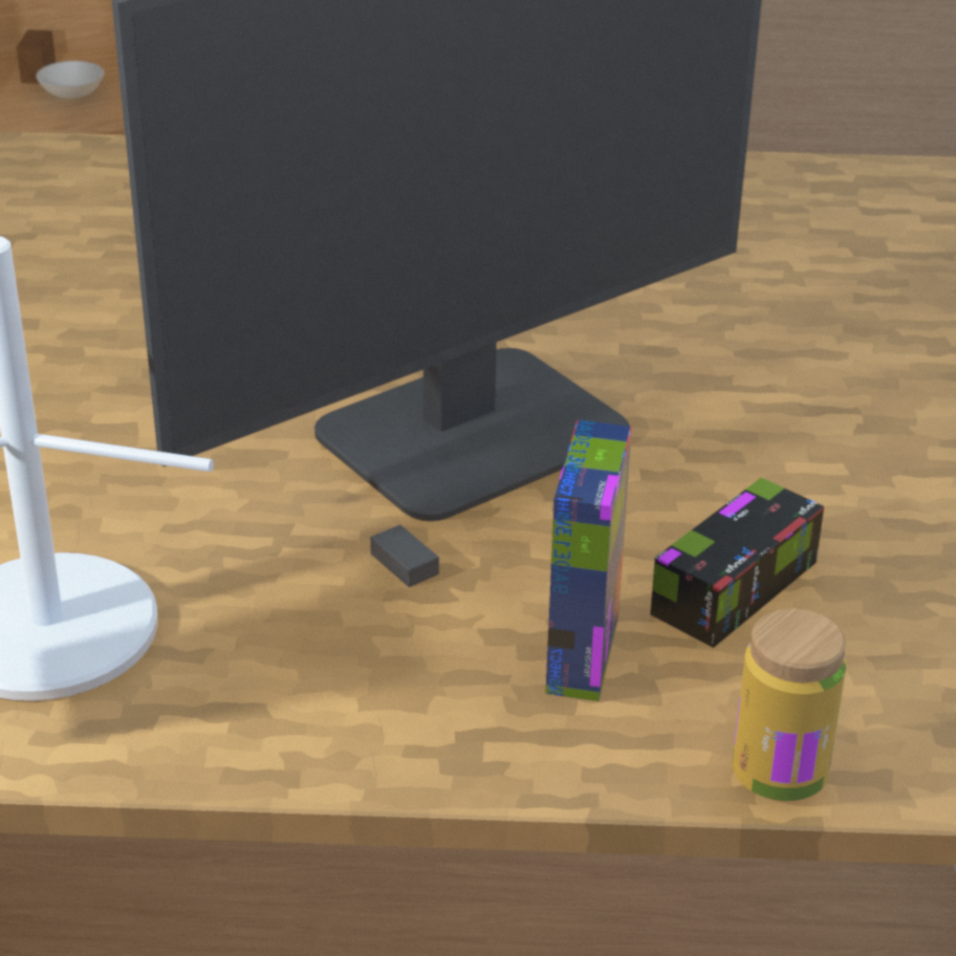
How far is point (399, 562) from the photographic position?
1.39 meters

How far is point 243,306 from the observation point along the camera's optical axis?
4.418ft

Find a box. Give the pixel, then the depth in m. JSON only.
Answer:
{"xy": [587, 559], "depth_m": 1.228}

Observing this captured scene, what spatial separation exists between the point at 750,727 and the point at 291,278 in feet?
1.50

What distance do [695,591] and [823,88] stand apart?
2.79m

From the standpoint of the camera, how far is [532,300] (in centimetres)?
152.4

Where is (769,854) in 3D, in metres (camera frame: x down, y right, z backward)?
(0.239, 0.185, -1.213)

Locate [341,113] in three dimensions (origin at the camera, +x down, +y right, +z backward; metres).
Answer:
(-0.252, -0.094, -1.319)

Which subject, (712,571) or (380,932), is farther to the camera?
(380,932)

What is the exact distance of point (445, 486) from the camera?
1483 mm

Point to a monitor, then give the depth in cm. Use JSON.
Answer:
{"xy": [416, 213], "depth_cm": 140.5}

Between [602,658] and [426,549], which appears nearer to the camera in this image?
[602,658]

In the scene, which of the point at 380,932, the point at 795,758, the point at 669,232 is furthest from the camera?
the point at 380,932

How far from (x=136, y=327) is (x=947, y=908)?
108.8 cm

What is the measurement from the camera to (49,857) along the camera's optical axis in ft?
6.99

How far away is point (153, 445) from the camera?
1.54 metres

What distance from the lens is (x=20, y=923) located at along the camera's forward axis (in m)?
2.05

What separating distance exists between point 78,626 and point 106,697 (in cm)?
6.5

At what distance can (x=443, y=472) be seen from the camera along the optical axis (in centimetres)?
149.8
